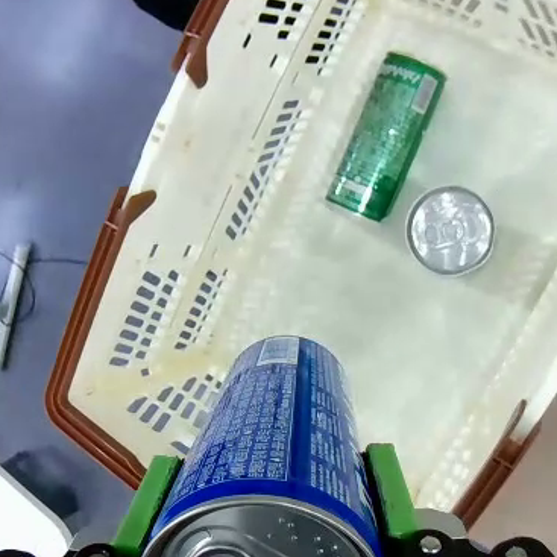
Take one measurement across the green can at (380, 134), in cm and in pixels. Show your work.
Actual size ≈ 4.8 cm
Edges: (357, 124), (416, 149)
Size in the image = sqrt((416 - 357)^2 + (149 - 124)^2) = 64 px
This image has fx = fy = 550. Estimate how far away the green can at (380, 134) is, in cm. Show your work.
Distance from the camera = focal length * actual size / size in the image = 550 * 4.8 / 64 = 41.2 cm
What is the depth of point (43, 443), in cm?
187.5
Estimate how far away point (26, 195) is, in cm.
175.6
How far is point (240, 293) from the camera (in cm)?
49.5
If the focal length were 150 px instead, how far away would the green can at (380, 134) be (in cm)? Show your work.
Distance from the camera = focal length * actual size / size in the image = 150 * 4.8 / 64 = 11.2 cm
